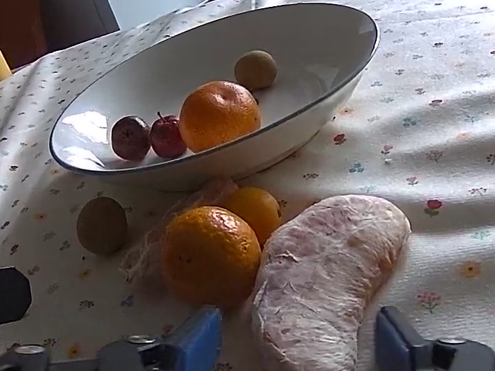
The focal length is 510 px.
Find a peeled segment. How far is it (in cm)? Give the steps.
Pixel: (322, 269)
Opposite edges: (260, 268), (365, 307)
Span in pixels = sqrt((365 - 260)^2 + (307 - 268)^2) = 112 px
True span: about 3.9 cm
Distance = focal length * true span / span in pixels = 510 * 3.9 / 112 = 17.8 cm
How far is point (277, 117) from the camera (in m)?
0.301
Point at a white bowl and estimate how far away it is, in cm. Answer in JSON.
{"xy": [322, 46], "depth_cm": 32.7}
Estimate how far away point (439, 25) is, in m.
0.364
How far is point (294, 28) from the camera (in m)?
0.352
